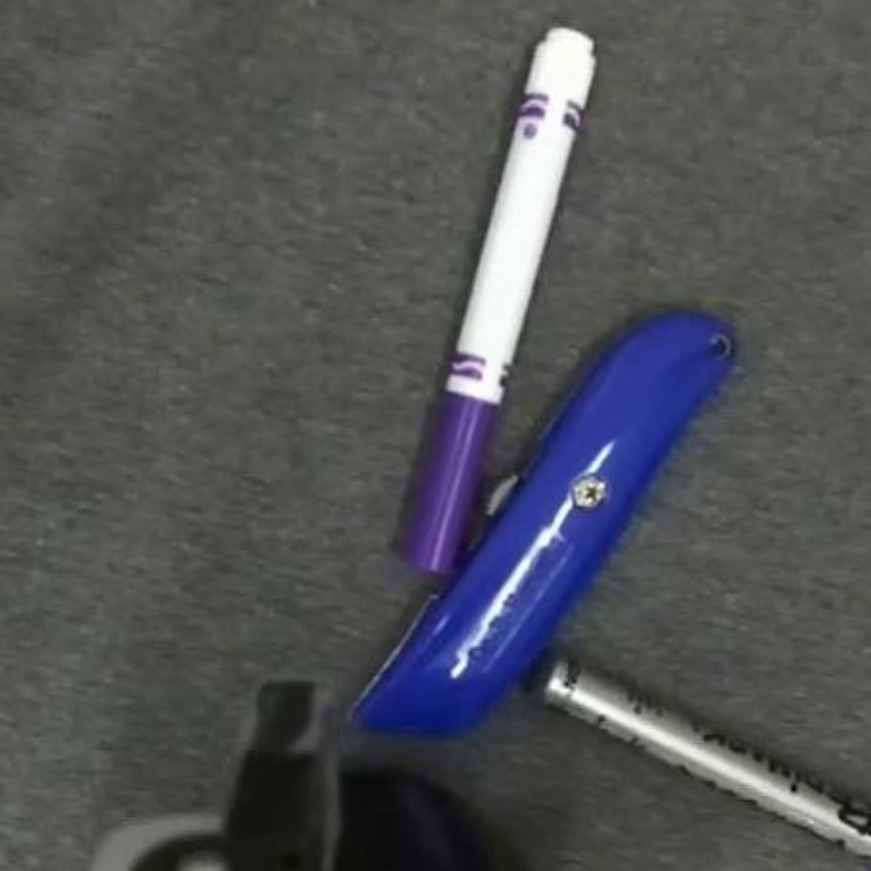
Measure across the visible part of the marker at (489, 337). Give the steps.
Actual size ≈ 14.0 cm
Edges: (427, 573), (570, 31)
Apparent size = √((570 - 427)² + (573 - 31)²) = 561 px
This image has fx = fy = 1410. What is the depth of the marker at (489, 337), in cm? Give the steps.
Distance from the camera = focal length · actual size / apparent size = 1410 · 14.0 / 561 = 35.2 cm
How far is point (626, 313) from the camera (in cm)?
37.8
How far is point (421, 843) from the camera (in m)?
0.315
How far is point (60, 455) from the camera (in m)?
0.348
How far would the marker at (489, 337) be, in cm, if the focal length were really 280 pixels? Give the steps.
Distance from the camera = focal length · actual size / apparent size = 280 · 14.0 / 561 = 7.0 cm
